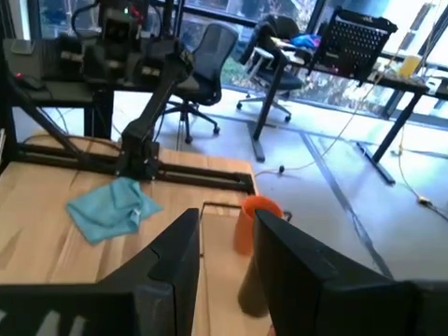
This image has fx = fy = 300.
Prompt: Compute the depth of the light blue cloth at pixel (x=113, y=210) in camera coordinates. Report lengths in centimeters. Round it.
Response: It's roughly 80 centimeters from the lens.

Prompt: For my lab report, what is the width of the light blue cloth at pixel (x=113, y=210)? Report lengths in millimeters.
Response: Looks like 203 millimeters.

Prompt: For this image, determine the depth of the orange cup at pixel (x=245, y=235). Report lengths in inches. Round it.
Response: The camera is 22 inches from the orange cup at pixel (x=245, y=235).

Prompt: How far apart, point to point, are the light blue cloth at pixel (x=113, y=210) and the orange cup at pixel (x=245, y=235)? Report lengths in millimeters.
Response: My estimate is 389 millimeters.

